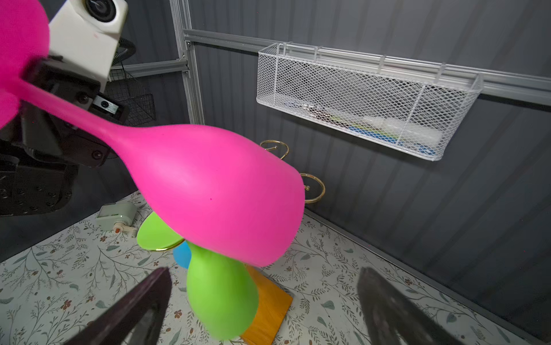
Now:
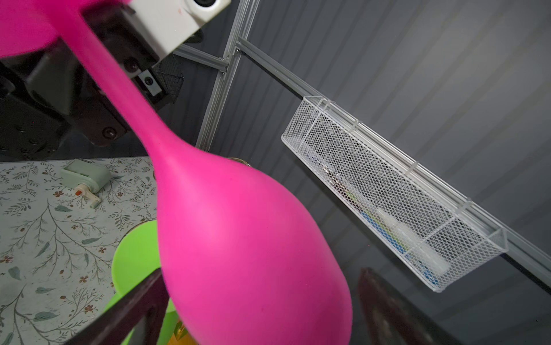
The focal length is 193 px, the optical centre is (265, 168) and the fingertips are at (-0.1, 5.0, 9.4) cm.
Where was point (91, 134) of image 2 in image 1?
[86, 162]
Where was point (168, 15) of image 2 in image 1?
[88, 44]
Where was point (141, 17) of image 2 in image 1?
[68, 58]
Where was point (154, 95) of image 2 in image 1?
[114, 113]
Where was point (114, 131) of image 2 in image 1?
[100, 152]
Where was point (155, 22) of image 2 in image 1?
[81, 56]
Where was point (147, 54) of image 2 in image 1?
[87, 83]
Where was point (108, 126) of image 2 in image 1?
[94, 151]
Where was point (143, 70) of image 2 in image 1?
[93, 97]
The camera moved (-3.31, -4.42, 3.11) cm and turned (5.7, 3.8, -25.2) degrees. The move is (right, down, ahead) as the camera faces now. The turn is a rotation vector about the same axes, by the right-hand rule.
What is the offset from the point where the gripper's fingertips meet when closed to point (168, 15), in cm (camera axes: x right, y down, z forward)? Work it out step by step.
Same point in image 1: (88, 44)
Lens distortion: small, but non-square pixels can throw off triangulation
Depth by eye ~ 14.3 cm
Right of the camera ~ -7.2 cm
Down from the camera ~ -10.6 cm
From the fingertips = (right, down, depth) - fingertips = (-7.2, -10.6, 14.3) - (-0.1, 5.0, 9.4) = (-7.1, -15.6, 4.9) cm
Between the fingers? no
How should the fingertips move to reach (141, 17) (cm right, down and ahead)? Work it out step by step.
Same point in image 1: (68, 58)
Lens distortion: small, but non-square pixels can throw off triangulation
Depth by eye ~ 14.0 cm
Right of the camera ~ -9.0 cm
Down from the camera ~ -10.3 cm
From the fingertips = (right, down, depth) - fingertips = (-9.0, -10.3, 14.0) - (-0.1, 5.0, 9.4) = (-8.9, -15.3, 4.6) cm
Between the fingers? no
